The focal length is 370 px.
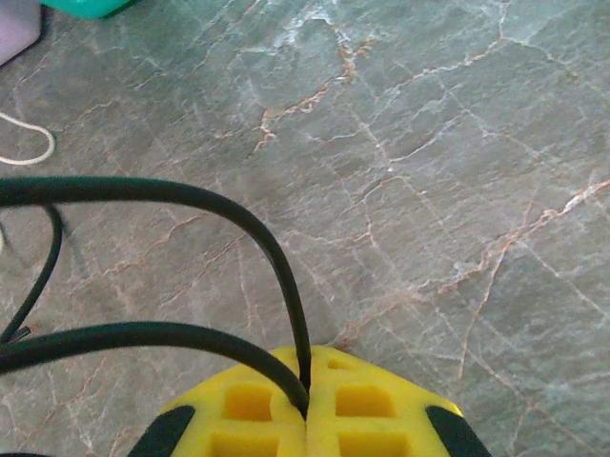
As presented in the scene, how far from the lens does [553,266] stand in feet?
0.261

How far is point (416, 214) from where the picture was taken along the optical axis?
9.3 cm

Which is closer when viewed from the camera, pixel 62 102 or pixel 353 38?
pixel 353 38

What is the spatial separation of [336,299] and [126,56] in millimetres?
131

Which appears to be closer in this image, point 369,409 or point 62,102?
point 369,409

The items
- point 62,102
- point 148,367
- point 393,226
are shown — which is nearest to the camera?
point 393,226

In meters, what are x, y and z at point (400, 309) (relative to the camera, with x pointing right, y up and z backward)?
(0.022, -0.021, -0.090)

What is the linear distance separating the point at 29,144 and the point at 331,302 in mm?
160

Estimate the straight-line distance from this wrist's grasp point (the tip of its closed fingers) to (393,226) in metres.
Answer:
0.041

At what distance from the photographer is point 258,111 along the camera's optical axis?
0.118 m

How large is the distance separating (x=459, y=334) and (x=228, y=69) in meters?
0.108

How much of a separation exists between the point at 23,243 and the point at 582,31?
20.3 cm

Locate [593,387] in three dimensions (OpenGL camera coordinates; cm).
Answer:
(5.6, -3.2, -7.3)

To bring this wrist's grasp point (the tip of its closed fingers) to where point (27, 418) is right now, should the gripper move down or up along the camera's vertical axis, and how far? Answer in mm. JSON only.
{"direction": "down", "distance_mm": 36}

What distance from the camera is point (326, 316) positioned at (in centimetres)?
9.8

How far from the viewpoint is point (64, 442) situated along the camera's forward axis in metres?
0.126

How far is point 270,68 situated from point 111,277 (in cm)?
9.1

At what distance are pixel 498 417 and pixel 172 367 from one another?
0.294ft

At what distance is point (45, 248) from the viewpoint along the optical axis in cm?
14.9

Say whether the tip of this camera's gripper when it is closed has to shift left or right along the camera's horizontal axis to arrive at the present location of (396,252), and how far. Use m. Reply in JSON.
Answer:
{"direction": "right", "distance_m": 0.022}

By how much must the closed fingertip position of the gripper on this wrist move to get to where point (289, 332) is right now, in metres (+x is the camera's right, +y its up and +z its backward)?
(-0.006, 0.006, -0.007)

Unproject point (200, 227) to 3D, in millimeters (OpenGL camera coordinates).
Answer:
(-35, -1, -119)

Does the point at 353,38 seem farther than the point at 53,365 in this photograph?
No

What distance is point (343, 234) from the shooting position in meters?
0.100

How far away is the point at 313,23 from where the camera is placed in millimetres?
116

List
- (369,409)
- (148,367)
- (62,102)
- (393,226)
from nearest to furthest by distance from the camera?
(369,409)
(393,226)
(148,367)
(62,102)

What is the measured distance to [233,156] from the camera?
119mm
